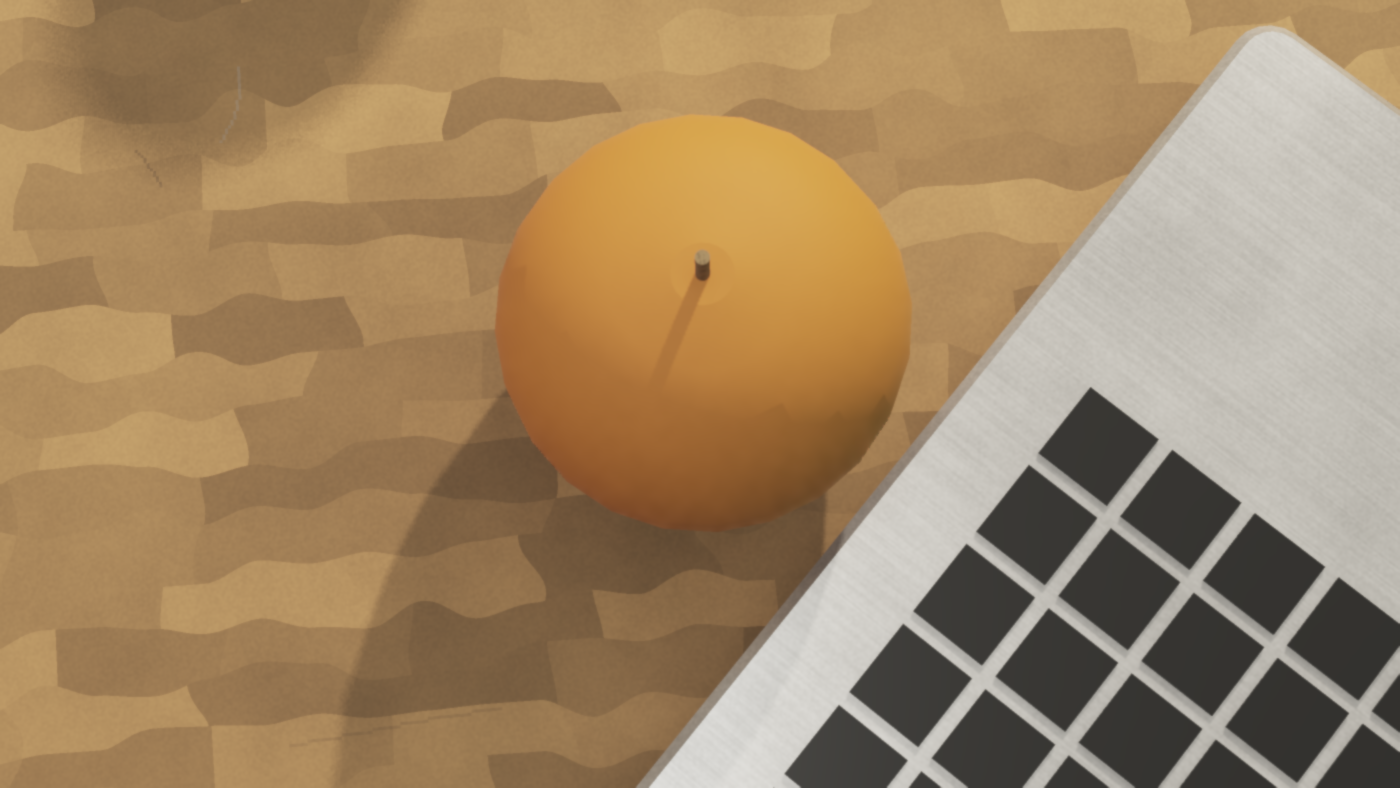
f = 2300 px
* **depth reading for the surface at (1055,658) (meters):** 0.419
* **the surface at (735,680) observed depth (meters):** 0.420
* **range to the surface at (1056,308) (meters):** 0.434
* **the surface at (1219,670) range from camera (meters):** 0.419
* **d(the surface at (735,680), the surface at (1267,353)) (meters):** 0.117
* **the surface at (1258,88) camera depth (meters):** 0.443
